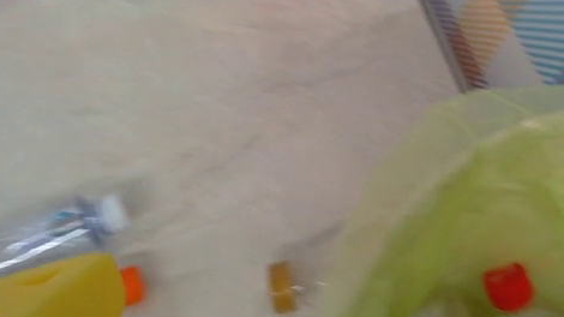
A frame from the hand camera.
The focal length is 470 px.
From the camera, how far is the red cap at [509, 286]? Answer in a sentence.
The depth is 11.5 inches.
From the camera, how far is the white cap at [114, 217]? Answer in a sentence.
The depth is 15.4 inches.
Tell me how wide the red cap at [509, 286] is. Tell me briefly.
Maybe 1.1 inches.
